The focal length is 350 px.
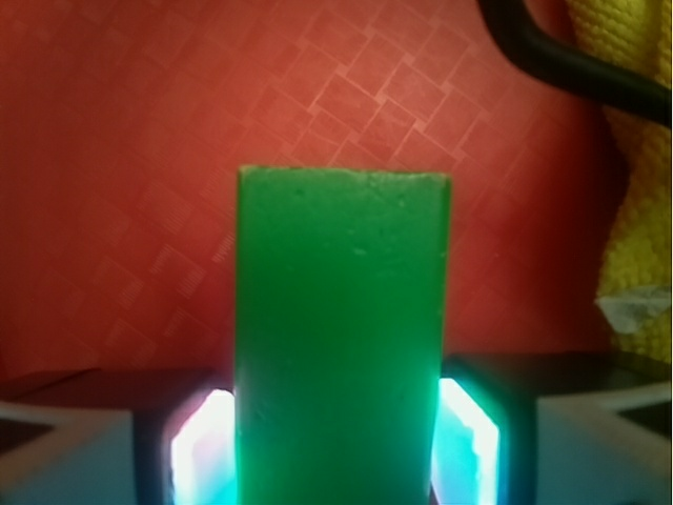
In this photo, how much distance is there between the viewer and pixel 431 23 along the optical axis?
0.204 feet

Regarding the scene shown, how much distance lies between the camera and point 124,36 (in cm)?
6.0

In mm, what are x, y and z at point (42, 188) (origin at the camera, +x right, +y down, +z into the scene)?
(-53, -13, 62)

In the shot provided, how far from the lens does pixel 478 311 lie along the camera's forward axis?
0.07 m

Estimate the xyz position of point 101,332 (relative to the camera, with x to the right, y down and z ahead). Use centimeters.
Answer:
(-4.2, 1.4, 6.4)

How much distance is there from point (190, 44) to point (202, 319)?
0.166ft

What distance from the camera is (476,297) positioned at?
6.6cm

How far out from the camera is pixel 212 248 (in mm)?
64

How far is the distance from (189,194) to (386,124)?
3.8 cm

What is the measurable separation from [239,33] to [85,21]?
0.03 metres

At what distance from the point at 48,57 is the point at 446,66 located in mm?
76

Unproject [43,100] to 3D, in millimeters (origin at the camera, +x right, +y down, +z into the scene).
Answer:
(-53, -30, 61)

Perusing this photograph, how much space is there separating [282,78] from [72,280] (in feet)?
0.18

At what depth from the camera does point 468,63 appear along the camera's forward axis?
0.06 m

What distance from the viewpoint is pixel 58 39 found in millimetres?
60

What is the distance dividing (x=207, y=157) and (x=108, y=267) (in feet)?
0.09

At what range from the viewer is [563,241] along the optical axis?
65 millimetres

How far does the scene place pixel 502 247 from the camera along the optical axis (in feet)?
0.21
